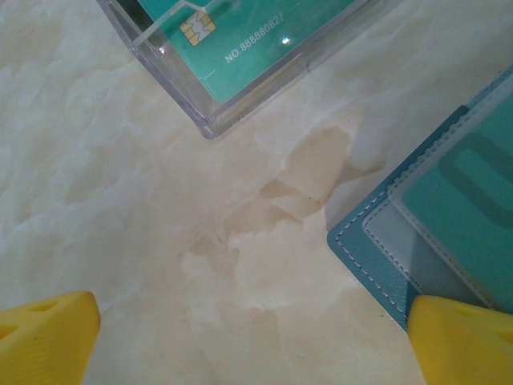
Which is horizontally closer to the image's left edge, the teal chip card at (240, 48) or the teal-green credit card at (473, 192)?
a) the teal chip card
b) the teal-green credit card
a) the teal chip card

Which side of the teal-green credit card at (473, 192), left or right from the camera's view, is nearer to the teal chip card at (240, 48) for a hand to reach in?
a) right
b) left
b) left

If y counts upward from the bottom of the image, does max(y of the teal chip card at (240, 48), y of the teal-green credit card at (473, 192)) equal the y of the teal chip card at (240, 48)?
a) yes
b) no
a) yes

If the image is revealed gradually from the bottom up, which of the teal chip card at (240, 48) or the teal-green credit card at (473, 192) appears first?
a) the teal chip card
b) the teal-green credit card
b) the teal-green credit card

